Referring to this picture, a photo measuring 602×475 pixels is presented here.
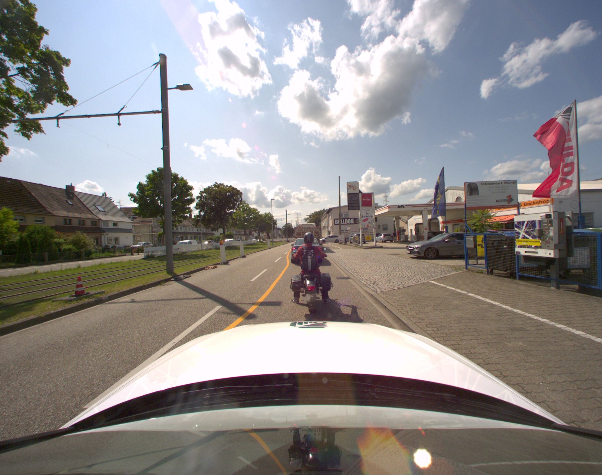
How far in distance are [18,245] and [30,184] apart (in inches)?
610

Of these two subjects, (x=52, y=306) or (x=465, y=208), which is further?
(x=465, y=208)

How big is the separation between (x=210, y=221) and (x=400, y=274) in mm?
36133

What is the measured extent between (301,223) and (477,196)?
21.3 metres

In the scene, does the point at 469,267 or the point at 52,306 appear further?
the point at 469,267

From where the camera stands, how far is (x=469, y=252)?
26.6ft

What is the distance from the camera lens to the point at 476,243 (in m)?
7.71

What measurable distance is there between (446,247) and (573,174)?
205 inches

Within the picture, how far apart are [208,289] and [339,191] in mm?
32190

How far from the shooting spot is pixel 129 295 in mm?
6873

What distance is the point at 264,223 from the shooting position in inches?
2928

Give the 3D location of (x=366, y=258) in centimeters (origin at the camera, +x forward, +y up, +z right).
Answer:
(1368, -136, 370)

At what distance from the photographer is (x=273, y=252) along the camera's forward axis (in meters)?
22.1

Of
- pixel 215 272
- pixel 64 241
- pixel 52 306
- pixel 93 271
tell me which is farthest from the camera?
pixel 64 241

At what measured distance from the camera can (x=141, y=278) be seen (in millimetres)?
9546

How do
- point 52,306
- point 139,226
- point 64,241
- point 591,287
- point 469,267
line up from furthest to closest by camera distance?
point 139,226
point 64,241
point 469,267
point 52,306
point 591,287

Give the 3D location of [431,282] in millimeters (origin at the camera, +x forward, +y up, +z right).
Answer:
(6545, -1325, 3683)

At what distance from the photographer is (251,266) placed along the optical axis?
40.2ft

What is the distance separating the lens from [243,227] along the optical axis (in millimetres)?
55650

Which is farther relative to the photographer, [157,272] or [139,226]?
[139,226]

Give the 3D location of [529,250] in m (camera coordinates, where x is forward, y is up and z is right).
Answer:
(5.57, -0.34, 5.53)

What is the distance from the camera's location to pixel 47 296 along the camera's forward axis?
689 cm

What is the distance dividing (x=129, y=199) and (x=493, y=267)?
2903 cm
